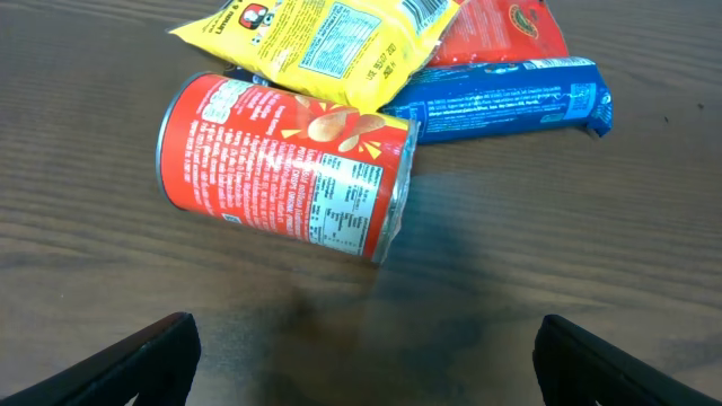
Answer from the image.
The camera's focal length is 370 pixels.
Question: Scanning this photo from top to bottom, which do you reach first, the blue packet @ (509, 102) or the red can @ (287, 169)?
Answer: the blue packet

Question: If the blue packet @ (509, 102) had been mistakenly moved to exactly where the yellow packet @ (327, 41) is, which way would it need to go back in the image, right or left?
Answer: right

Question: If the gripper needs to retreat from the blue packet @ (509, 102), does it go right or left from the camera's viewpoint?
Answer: left

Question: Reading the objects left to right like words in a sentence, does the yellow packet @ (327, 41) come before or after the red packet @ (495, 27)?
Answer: before

